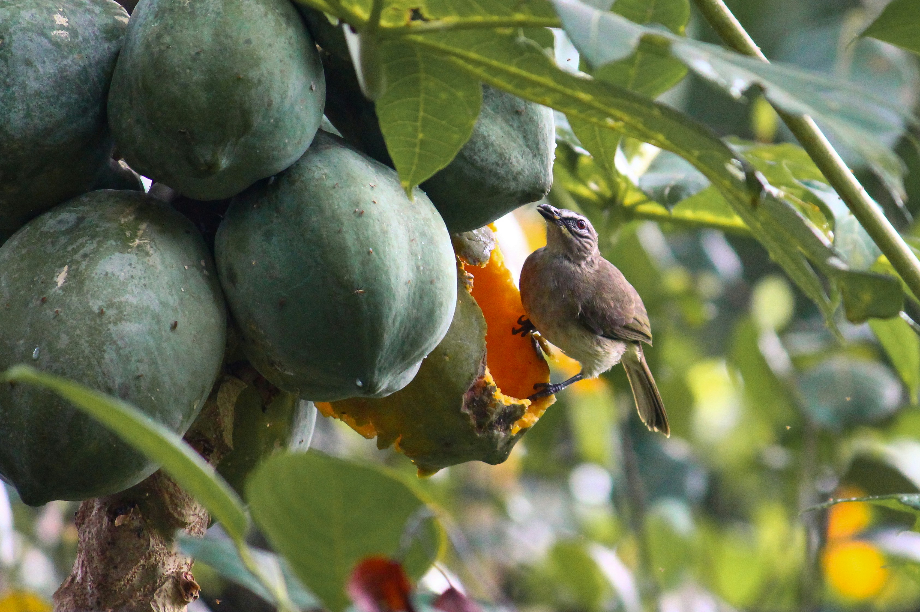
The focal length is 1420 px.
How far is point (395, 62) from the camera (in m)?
0.920
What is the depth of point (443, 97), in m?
0.928
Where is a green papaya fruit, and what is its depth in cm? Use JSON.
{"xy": [337, 275], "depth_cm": 92.1}
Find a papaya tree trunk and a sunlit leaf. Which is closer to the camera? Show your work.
Papaya tree trunk: pixel (144, 535), depth: about 99.6 cm
Sunlit leaf: pixel (663, 133), depth: about 89.9 cm
Depths: 89.9 < 99.6
Closer to the camera: sunlit leaf
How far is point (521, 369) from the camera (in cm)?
118.5
